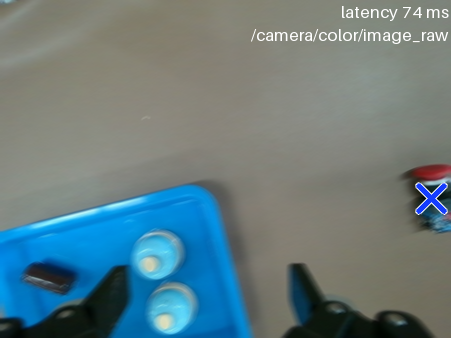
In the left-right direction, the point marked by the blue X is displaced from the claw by 26.2 centimeters to the right.
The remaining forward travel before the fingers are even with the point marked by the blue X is 16.5 centimeters.
